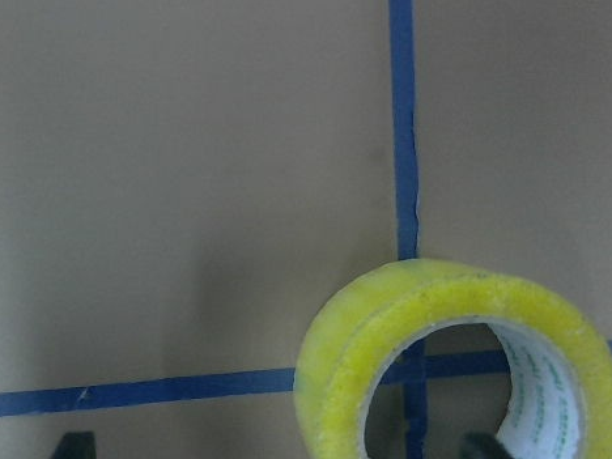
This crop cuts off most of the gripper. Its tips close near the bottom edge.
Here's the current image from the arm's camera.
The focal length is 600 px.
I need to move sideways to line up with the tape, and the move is 10 centimetres right.
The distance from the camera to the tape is 21 centimetres.
